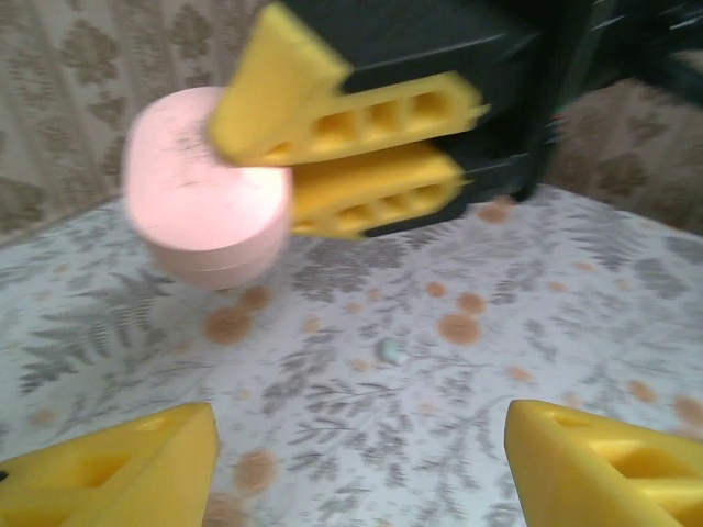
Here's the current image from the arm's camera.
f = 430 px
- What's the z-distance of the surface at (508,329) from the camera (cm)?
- 41.6 cm
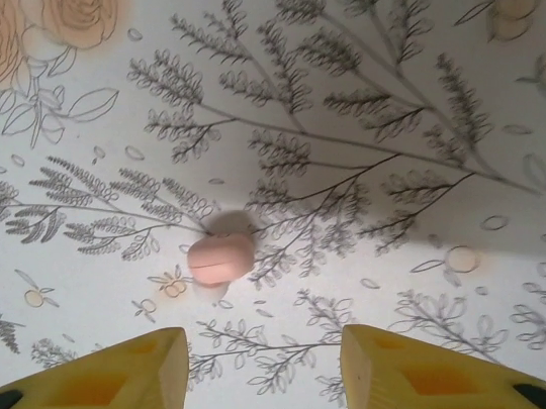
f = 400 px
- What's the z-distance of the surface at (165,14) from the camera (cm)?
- 11.3 cm
